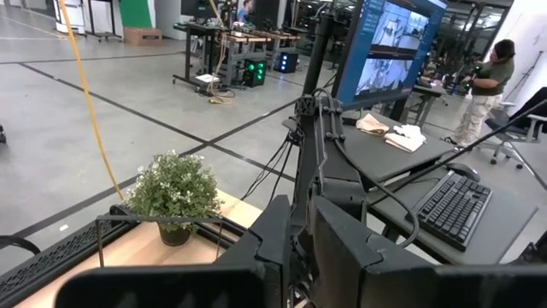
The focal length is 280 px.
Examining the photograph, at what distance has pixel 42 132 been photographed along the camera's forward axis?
254.4 centimetres

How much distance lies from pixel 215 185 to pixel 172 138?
8.073 feet

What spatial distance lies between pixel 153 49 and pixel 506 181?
6644 millimetres

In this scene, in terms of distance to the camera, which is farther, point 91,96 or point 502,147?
point 502,147

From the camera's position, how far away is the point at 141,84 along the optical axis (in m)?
4.128

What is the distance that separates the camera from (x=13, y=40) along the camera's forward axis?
4753 millimetres

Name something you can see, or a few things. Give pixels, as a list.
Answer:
- person (487, 85)

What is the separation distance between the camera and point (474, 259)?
677 millimetres

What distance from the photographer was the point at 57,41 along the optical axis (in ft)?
16.771

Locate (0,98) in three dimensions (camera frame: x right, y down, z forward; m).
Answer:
(-2.978, -0.624, 2.965)

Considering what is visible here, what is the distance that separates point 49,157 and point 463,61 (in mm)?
6070

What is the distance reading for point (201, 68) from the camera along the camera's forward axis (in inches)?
182.08

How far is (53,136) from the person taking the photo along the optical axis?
2.521 metres

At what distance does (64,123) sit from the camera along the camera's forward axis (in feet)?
9.013

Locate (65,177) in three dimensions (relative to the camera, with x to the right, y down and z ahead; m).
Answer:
(-1.592, 0.158, 2.070)

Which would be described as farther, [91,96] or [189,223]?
[91,96]

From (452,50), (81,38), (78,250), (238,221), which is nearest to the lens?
(78,250)

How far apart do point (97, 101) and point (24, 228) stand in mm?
2159
